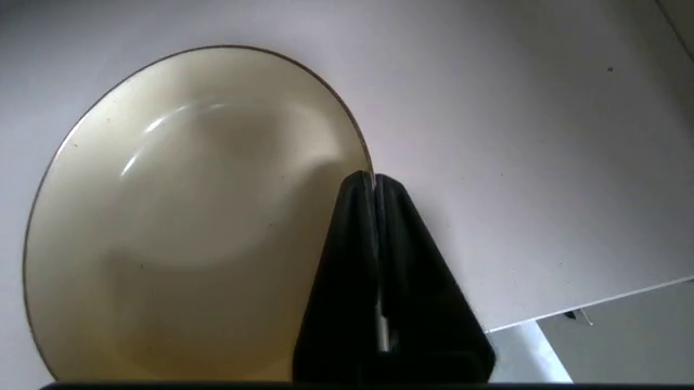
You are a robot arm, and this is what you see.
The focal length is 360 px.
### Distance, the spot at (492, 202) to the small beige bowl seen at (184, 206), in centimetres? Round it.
14 centimeters

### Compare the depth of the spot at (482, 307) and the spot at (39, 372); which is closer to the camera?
the spot at (482, 307)

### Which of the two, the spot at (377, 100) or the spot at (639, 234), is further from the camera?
the spot at (377, 100)

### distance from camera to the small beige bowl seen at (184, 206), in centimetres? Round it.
17 centimeters

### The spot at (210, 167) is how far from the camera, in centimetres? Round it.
17 centimeters

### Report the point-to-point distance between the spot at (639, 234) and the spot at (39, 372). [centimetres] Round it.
28 centimeters

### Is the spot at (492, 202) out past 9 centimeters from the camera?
yes

